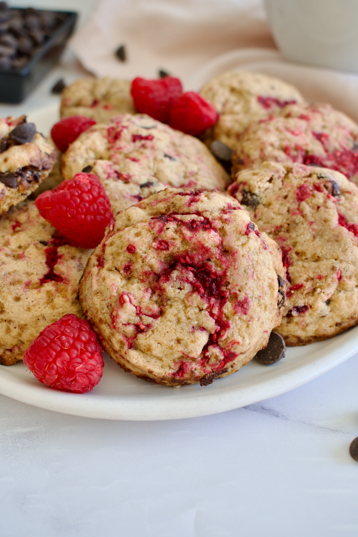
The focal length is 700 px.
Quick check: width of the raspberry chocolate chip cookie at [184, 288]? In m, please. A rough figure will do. Best guess: 0.06 m.
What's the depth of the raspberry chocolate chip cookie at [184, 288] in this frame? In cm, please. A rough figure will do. About 21 cm from the camera.
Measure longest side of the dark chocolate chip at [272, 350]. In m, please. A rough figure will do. Probably 0.01 m.
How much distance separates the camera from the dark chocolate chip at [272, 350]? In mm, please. Estimated at 226 mm.
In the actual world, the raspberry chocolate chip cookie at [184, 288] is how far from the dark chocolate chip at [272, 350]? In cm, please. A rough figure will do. approx 4 cm
